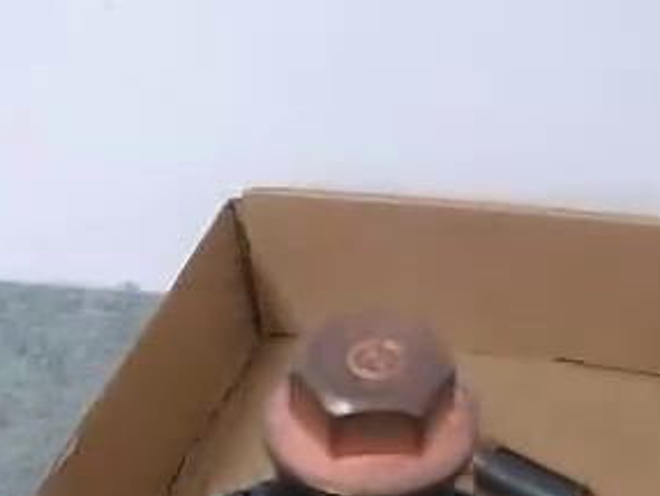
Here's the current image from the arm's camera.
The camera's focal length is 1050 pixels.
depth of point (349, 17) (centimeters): 36.4
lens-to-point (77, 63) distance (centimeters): 39.8
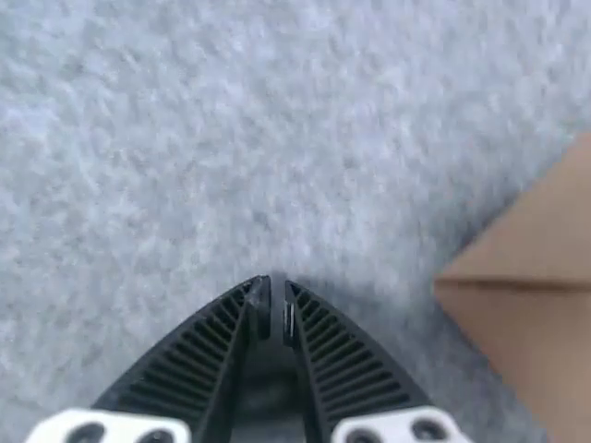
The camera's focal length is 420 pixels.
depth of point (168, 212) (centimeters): 13.6
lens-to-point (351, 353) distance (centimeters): 9.7
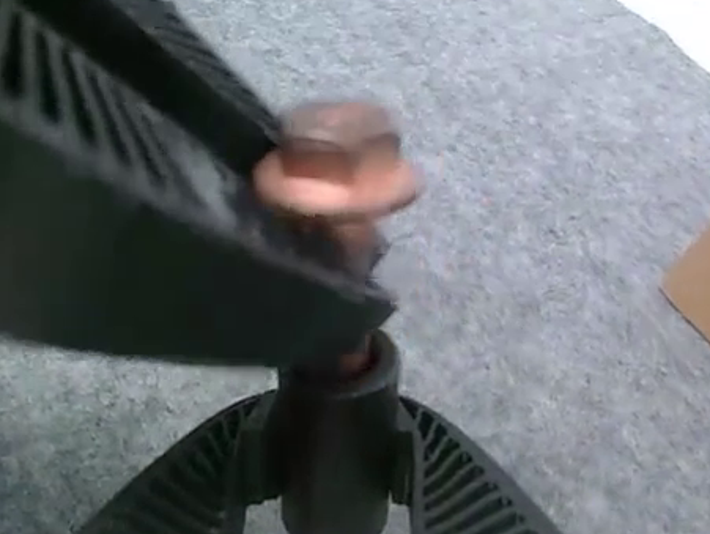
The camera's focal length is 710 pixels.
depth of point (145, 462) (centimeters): 24.0
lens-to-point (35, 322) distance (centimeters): 6.7
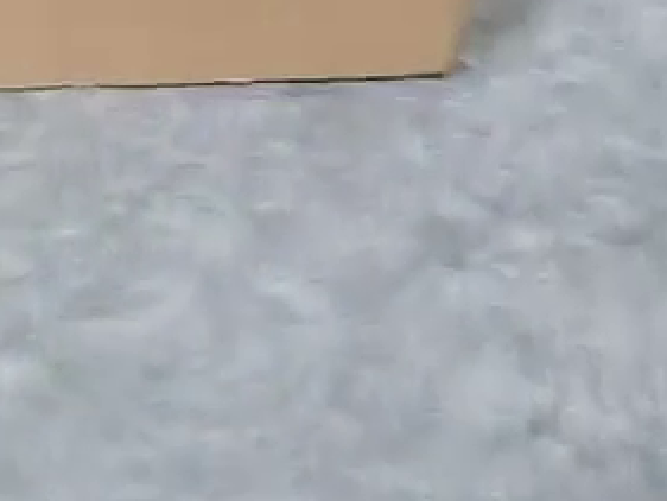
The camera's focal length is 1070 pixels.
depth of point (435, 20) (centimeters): 32.4
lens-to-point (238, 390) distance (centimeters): 27.9
